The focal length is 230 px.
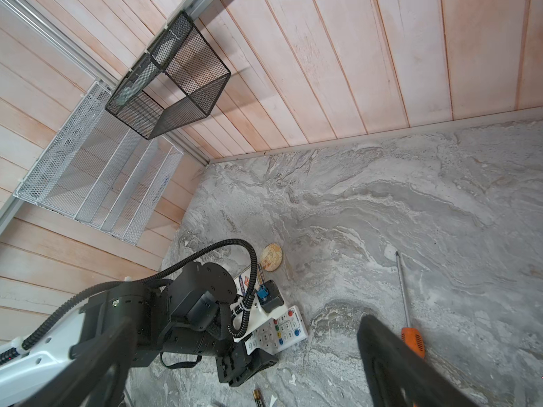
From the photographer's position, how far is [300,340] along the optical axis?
388mm

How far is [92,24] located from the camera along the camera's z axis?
52.1 cm

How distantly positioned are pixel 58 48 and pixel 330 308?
93.2 centimetres

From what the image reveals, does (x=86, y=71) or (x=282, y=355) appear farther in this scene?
(x=86, y=71)

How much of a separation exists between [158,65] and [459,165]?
1.622ft

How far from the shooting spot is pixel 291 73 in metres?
0.472

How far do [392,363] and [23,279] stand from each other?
87.6cm

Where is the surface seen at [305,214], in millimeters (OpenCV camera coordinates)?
(69, 21, 506)

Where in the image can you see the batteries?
(258, 396)

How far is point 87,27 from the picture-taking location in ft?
1.755

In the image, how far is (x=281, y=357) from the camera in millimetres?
398

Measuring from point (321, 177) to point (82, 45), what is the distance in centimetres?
76.5

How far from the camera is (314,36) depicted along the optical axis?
397 mm

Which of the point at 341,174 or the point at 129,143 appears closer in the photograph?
the point at 341,174

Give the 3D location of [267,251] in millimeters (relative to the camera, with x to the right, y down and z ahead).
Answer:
(-14, 101, 510)

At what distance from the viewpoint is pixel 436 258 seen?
1.138 ft

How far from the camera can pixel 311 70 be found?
452 millimetres

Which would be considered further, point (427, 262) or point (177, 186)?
point (177, 186)
